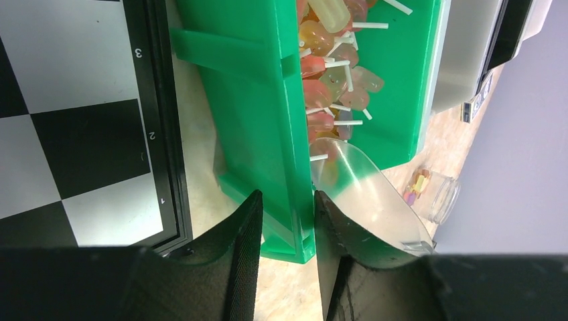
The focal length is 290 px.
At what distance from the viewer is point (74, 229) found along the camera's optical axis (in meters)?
0.120

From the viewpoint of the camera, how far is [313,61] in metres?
0.155

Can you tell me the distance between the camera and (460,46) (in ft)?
0.839

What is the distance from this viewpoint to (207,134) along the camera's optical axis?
0.567 feet

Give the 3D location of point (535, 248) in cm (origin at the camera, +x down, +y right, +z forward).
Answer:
(22.3, 62.5, 72.5)

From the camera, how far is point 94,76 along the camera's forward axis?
0.106m

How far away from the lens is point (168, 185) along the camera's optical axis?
0.478 ft

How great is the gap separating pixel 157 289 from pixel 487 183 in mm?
930

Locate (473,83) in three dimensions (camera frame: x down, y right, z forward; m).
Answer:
(-0.071, 0.170, 0.264)

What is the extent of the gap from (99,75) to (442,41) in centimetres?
17.4

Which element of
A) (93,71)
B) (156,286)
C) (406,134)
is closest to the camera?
(156,286)

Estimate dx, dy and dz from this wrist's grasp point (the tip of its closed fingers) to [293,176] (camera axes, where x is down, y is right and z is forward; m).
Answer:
(-0.013, 0.002, -0.032)

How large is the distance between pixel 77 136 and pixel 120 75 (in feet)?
0.093

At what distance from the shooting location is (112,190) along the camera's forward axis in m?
0.126

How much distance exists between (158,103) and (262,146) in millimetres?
49

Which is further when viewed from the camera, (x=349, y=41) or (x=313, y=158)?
(x=313, y=158)

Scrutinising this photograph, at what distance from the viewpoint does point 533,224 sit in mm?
722

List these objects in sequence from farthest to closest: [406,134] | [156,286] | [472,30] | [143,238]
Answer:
[472,30], [406,134], [143,238], [156,286]

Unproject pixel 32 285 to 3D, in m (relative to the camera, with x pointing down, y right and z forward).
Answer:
(0.014, -0.028, 0.031)

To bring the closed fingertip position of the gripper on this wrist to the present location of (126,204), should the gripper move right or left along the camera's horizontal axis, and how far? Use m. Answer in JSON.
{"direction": "left", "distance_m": 0.075}

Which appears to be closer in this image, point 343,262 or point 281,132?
point 343,262

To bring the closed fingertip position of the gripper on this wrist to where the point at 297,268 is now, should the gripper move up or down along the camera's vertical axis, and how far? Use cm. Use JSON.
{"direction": "down", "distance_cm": 10.1}

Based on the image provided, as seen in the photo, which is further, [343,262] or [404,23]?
[404,23]

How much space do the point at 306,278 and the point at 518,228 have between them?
0.703 m

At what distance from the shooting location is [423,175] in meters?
0.497

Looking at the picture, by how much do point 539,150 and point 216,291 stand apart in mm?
895

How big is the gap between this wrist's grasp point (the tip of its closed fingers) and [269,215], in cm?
1.6
